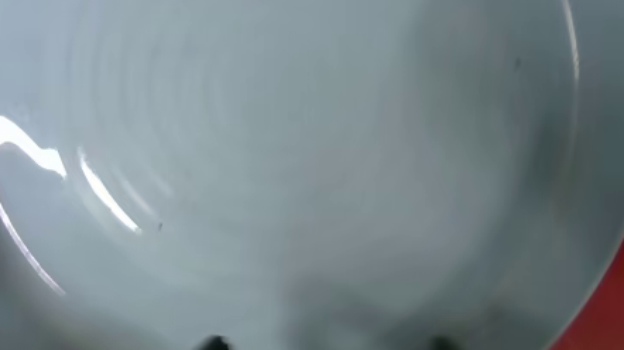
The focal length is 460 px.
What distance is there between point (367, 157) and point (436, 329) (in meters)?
0.051

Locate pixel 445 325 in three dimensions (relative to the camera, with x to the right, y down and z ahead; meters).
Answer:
(0.037, 0.041, 0.122)

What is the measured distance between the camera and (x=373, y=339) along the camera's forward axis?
4.90 inches

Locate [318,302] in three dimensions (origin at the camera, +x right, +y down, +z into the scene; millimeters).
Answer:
(2, 35, 125)

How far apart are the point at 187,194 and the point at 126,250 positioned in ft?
0.073

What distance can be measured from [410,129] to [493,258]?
0.043 meters

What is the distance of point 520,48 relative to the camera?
12.5cm

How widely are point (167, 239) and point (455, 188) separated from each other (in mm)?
80

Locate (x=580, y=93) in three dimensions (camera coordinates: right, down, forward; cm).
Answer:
(7.3, -2.2, 12.2)

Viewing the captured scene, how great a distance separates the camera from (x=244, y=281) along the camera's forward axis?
0.410 ft

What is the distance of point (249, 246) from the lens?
0.125 meters

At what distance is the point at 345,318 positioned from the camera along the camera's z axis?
0.411 feet

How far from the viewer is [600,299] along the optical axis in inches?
5.12

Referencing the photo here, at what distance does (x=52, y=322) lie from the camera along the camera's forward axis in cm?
11.8

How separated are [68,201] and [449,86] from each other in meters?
0.108

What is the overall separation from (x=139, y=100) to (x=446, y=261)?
95 mm

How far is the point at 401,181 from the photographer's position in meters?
0.126

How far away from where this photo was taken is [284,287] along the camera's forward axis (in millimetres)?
125
